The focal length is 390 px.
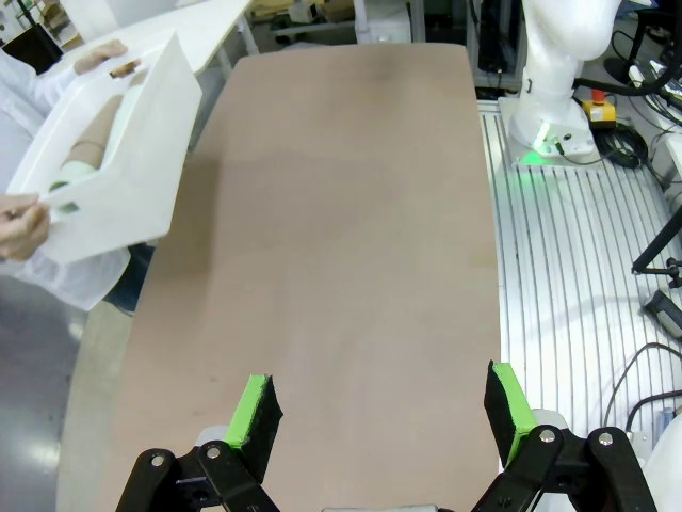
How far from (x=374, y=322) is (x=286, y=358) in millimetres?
136

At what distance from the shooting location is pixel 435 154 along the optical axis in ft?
2.209

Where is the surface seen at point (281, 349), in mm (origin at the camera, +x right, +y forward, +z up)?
(-87, 545, -124)

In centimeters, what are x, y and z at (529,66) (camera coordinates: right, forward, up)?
(39.8, 68.3, 41.9)

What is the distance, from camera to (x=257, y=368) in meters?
0.537

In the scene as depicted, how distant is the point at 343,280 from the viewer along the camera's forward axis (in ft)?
1.911

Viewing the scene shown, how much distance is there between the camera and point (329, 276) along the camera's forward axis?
1.931ft

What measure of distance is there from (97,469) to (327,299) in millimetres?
1585

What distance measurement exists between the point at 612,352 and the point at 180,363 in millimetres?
752

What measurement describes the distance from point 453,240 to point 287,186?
31.0 centimetres

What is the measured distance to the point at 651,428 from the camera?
1.586 feet

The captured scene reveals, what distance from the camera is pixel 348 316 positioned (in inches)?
21.80

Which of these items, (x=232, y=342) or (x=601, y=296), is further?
(x=601, y=296)

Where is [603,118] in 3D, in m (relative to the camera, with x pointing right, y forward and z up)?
(0.663, 0.774, 0.366)

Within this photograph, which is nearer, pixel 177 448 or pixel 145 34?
pixel 177 448

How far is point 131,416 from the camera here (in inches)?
20.64

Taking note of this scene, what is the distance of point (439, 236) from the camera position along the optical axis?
592 millimetres

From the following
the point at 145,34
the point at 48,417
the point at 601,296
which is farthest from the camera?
the point at 48,417

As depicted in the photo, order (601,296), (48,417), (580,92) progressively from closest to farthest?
(601,296), (580,92), (48,417)

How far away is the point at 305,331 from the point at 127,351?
0.321 metres

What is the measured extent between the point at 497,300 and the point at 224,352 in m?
0.411

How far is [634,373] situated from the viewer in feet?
1.793

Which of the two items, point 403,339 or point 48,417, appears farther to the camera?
point 48,417
